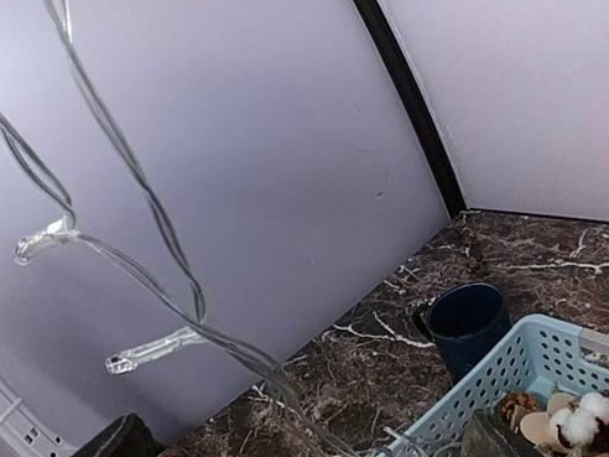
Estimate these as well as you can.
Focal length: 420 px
**Question:** Viewing the camera frame through a mirror by mistake, on which side of the gripper would the dark blue mug seem to be, left or right?
**Answer:** left

**Question:** Assuming x increases rightward, does the dark blue mug have a smaller x-coordinate than the image's centre pixel?
**Answer:** no

